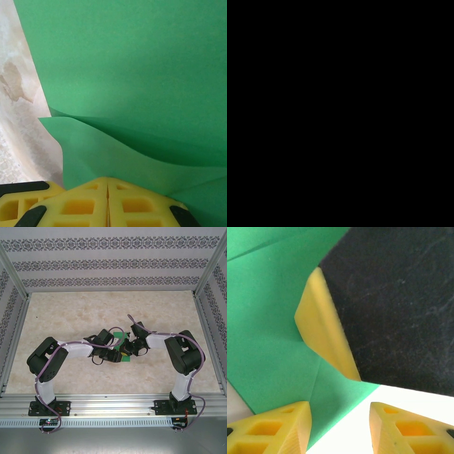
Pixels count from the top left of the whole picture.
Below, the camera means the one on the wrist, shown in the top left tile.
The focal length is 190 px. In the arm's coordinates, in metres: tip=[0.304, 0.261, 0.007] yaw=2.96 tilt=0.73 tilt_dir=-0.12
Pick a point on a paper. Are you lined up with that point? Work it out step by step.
Paper: pixel (113, 156)
Spot straight below the gripper: (110, 185)
Offset right in the image ~ 0.004 m
Offset up in the image ~ 0.022 m
Image right, in the arm's axes = (cos(yaw), sin(yaw)) = (cos(2.96), sin(2.96)) = (-0.984, 0.181)
Image up, in the arm's axes = (-sin(yaw), cos(yaw)) = (-0.181, -0.984)
Move = offset right * image right + offset up * image up = 0.004 * (-0.984, 0.181) + 0.022 * (-0.181, -0.984) = (-0.008, -0.021) m
Goal = tip + move = (0.304, 0.261) + (-0.008, -0.021) = (0.296, 0.240) m
Distance to move = sqrt((-0.008)**2 + (-0.021)**2) = 0.022 m
Lined up (within 0.02 m)? 0.022 >= 0.02, so no
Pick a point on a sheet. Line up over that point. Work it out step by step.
Sheet: pixel (155, 61)
Spot straight below the gripper: (110, 185)
Offset right in the image ~ 0.019 m
Offset up in the image ~ 0.064 m
Image right, in the arm's axes = (cos(yaw), sin(yaw)) = (cos(2.96), sin(2.96)) = (-0.984, 0.181)
Image up, in the arm's axes = (-sin(yaw), cos(yaw)) = (-0.181, -0.984)
Move = offset right * image right + offset up * image up = 0.019 * (-0.984, 0.181) + 0.064 * (-0.181, -0.984) = (-0.030, -0.060) m
Goal = tip + move = (0.304, 0.261) + (-0.030, -0.060) = (0.274, 0.201) m
Distance to move = sqrt((-0.030)**2 + (-0.060)**2) = 0.067 m
Already lined up (within 0.02 m)? 0.067 >= 0.02, so no
